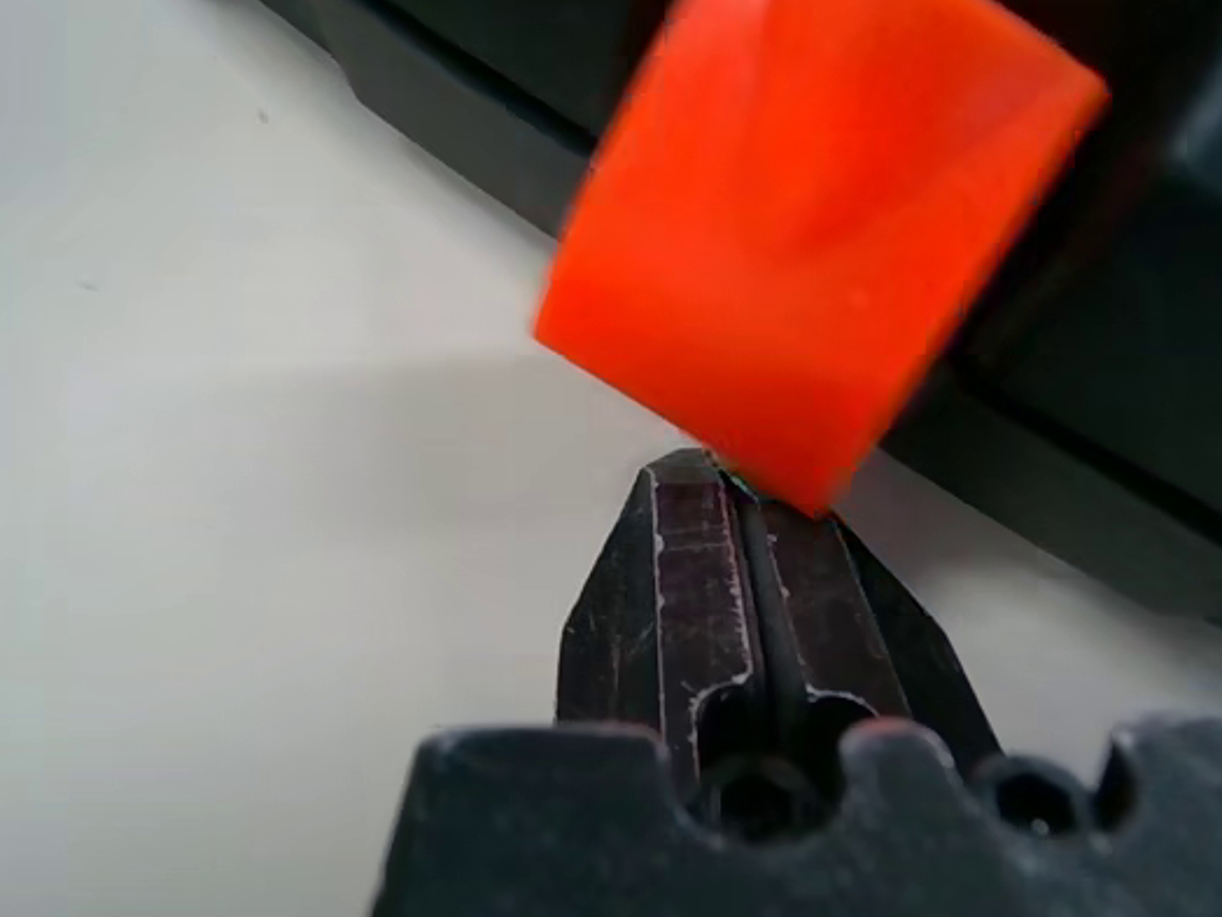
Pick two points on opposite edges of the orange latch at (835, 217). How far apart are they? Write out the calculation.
Physical size ≈ 2.9 cm
Edge pixels: (630, 82), (969, 305)
Size in the image = sqrt((969 - 630)^2 + (305 - 82)^2) = 406 px
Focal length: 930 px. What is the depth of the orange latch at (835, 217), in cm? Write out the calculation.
Distance = focal length * physical size / size in the image = 930 * 2.9 / 406 = 6.6 cm
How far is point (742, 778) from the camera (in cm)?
6.1
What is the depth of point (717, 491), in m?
0.092
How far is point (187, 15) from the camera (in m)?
0.123
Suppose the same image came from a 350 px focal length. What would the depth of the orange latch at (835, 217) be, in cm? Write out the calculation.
Distance = focal length * physical size / size in the image = 350 * 2.9 / 406 = 2.5 cm
